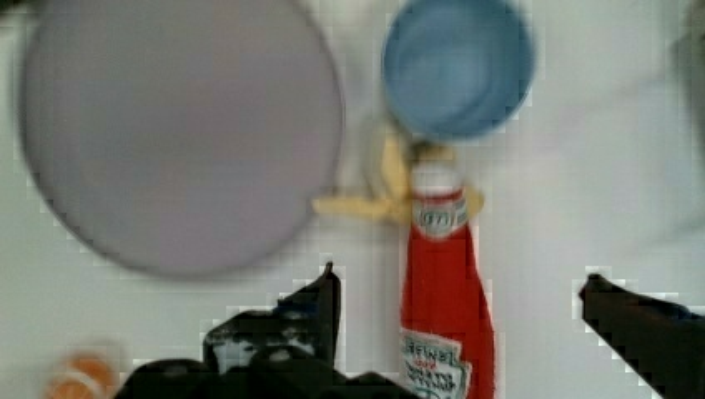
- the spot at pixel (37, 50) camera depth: 37 cm
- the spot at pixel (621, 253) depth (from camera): 41 cm
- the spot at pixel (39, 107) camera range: 38 cm
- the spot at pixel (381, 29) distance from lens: 40 cm
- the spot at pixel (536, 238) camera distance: 41 cm
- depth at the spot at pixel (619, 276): 41 cm
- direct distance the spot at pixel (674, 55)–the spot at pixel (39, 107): 49 cm
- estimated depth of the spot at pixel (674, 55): 41 cm
